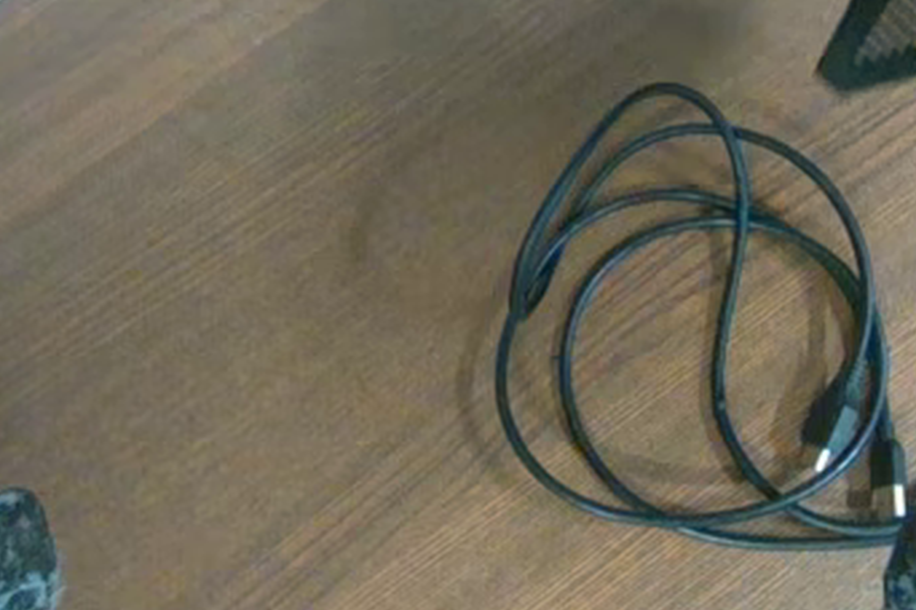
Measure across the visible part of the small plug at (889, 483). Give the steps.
Physical span ~ 3.4 cm
Endpoints: (889, 440), (889, 520)
Span in the image = 520 - 440 = 80 px
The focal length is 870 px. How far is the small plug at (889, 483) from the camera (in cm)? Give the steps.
Depth = focal length * physical span / span in the image = 870 * 3.4 / 80 = 37.0 cm
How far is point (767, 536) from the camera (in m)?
0.379
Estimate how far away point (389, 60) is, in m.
0.492
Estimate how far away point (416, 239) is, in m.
0.452
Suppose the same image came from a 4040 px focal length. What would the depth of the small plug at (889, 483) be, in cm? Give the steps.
Depth = focal length * physical span / span in the image = 4040 * 3.4 / 80 = 171.7 cm
